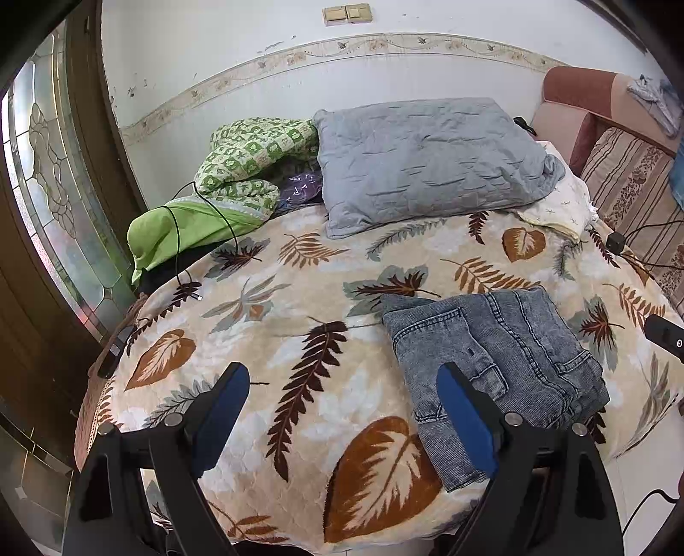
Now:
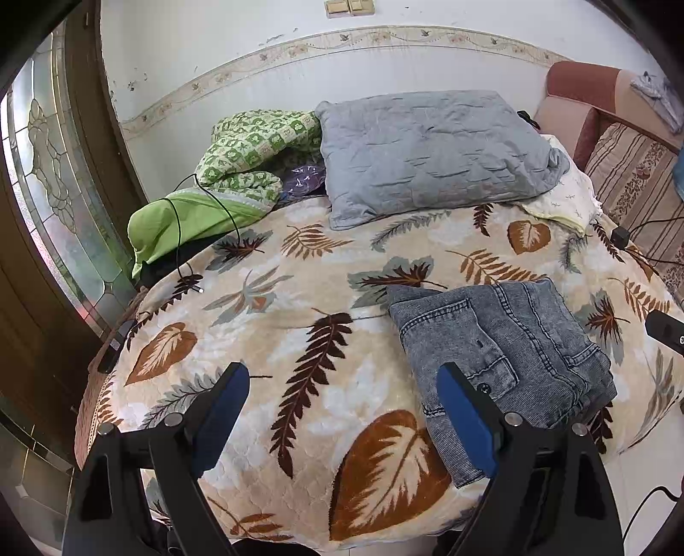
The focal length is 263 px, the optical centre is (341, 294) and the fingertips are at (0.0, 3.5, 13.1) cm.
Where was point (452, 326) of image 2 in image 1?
[443, 335]
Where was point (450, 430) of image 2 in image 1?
[440, 435]
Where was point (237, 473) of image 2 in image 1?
[234, 477]
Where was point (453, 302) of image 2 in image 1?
[445, 311]
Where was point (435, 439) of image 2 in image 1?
[426, 445]
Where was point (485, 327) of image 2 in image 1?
[476, 336]
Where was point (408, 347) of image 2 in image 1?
[400, 355]
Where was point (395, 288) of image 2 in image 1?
[389, 297]
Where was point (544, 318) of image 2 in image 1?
[536, 326]
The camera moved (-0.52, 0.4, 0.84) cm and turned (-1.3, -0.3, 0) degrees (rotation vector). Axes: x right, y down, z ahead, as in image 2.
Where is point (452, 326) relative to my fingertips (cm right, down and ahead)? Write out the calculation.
In image 1: (443, 335)
Lens distortion: small
Without the rotation = (443, 335) rotated by (1.3, 0.3, 0) degrees = (444, 329)
Parallax in x = 444 - 452 = -8 px, too small to triangulate
Depth by eye ≈ 26.7 cm
Right of the camera ≈ 12.1 cm
Down from the camera ≈ 3.5 cm
From the fingertips = (right, down, depth) - fingertips = (12.1, 3.5, 26.7) - (0.0, 3.5, 13.1) = (12.1, 0.0, 13.6) cm
Between the fingers? no
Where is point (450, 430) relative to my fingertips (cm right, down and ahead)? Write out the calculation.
In image 1: (440, 435)
Lens distortion: too large to triangulate
Depth by eye ≈ 20.3 cm
Right of the camera ≈ 10.0 cm
Down from the camera ≈ 12.5 cm
From the fingertips = (right, down, depth) - fingertips = (10.0, 12.5, 20.3) - (0.0, 3.5, 13.1) = (10.0, 9.0, 7.2) cm
Between the fingers? no
